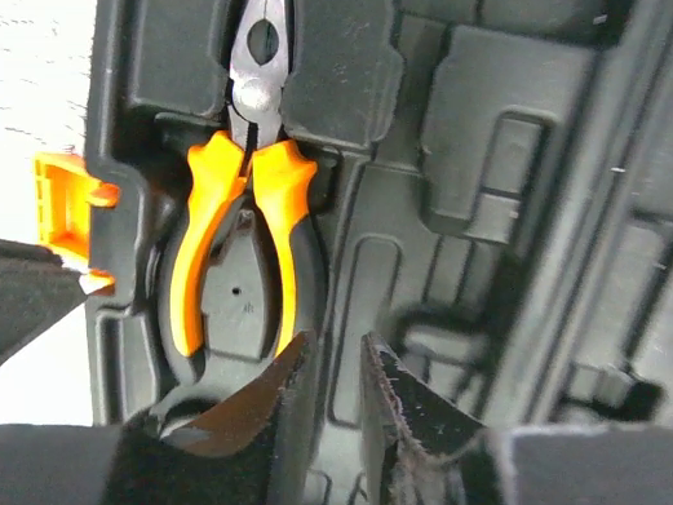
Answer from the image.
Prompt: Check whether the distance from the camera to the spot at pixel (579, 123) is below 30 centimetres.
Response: Yes

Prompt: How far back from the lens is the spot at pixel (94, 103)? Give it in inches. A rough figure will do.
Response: ~6 inches

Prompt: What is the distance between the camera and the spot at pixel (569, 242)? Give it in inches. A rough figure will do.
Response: ~6 inches

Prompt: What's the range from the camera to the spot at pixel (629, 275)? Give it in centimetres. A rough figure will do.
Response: ~16 centimetres

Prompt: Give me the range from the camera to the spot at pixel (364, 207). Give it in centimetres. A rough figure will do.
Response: ~18 centimetres

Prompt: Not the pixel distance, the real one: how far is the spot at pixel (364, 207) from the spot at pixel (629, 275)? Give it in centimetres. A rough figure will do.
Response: ~9 centimetres

